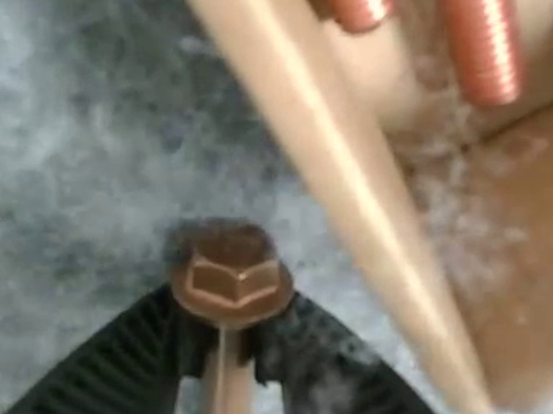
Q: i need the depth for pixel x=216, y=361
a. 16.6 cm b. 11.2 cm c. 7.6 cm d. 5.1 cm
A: b. 11.2 cm
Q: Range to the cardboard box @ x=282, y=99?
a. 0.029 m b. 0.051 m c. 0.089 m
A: b. 0.051 m
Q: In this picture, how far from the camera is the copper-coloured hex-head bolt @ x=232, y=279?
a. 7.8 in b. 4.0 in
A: b. 4.0 in
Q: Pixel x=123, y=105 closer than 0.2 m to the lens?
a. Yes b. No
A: a. Yes
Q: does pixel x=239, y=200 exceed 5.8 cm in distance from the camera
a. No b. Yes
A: b. Yes
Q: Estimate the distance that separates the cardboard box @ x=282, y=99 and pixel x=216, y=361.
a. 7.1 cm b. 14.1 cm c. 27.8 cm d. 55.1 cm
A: a. 7.1 cm
